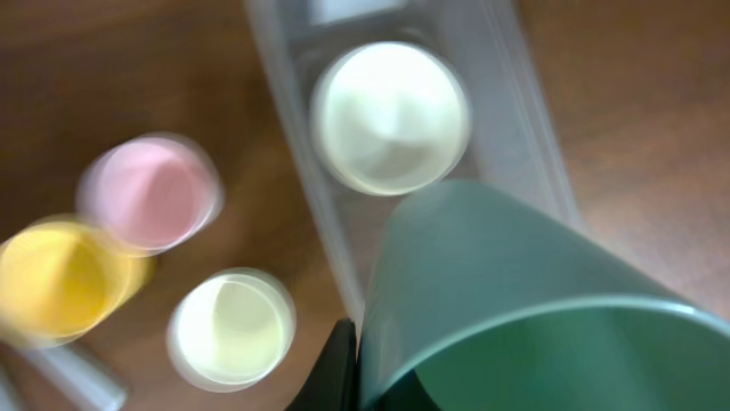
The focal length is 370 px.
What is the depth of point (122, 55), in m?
0.330
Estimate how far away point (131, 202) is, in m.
0.265
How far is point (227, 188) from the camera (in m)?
0.340
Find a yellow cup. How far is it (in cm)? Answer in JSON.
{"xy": [51, 280], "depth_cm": 25.8}
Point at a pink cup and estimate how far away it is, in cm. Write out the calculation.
Position in the image: (152, 193)
Edges: (117, 146), (183, 241)
Size in pixels = √((183 − 117)² + (241 − 146)²) = 116 px
True size ≈ 7.8 cm
Distance from the camera = focal length × true size ÷ size in pixels = 370 × 7.8 ÷ 116 = 24.9 cm
